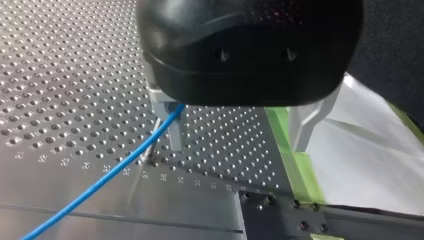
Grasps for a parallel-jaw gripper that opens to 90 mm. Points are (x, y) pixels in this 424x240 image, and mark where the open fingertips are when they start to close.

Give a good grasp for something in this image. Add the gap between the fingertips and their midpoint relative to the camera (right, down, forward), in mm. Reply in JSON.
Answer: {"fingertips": [[71, 134], [164, 164]], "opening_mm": 75, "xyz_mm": [-76, 16, 241]}

